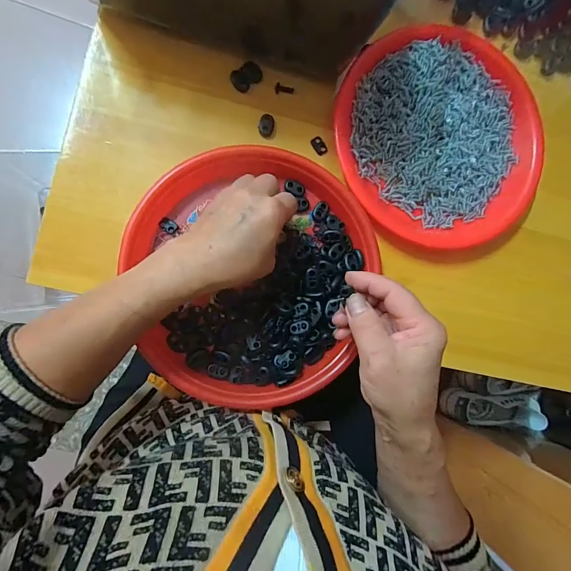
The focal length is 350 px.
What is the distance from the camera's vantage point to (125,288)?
245mm

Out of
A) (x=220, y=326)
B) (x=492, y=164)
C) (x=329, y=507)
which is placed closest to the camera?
(x=329, y=507)

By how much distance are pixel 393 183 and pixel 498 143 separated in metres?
0.133

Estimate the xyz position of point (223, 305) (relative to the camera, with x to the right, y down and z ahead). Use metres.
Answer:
(-0.060, 0.020, 0.336)

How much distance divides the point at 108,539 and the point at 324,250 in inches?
10.60

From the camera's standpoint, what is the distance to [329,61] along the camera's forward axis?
0.348m

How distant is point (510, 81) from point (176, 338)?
44.3 cm

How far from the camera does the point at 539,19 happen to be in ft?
1.278

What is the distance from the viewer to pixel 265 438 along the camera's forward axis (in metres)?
0.263

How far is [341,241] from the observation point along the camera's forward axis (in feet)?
1.140

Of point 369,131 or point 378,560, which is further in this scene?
point 369,131

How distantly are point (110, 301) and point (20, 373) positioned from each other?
0.069 metres

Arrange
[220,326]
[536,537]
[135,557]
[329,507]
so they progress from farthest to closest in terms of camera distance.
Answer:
[536,537] > [220,326] > [329,507] > [135,557]

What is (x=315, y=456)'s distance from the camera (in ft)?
0.854

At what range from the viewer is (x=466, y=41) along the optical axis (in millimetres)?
366

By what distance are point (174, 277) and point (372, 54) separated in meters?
0.302

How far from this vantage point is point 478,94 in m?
0.373

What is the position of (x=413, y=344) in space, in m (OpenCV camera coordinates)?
(0.088, 0.040, 0.238)

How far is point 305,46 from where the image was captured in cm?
34.7

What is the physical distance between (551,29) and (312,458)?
0.522m

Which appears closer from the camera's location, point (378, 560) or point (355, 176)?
point (378, 560)

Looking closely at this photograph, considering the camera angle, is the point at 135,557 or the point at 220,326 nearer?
the point at 135,557

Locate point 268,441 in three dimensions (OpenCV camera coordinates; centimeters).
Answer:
(-1.3, 11.7, 25.9)
